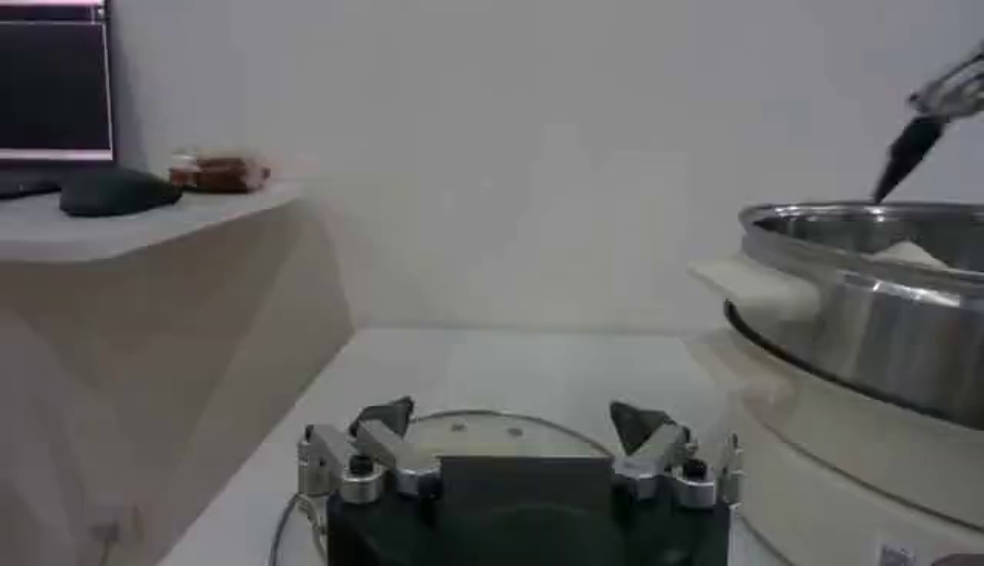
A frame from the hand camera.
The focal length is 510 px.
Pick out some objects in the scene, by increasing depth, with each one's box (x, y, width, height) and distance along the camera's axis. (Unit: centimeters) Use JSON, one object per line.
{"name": "stainless steel steamer pot", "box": [692, 201, 292, 228], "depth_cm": 29.2}
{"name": "white electric cooker", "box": [689, 329, 295, 237], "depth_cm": 30.7}
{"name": "black computer mouse", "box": [60, 168, 121, 49], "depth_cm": 45.8}
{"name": "black computer monitor", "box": [0, 0, 115, 168], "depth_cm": 67.6}

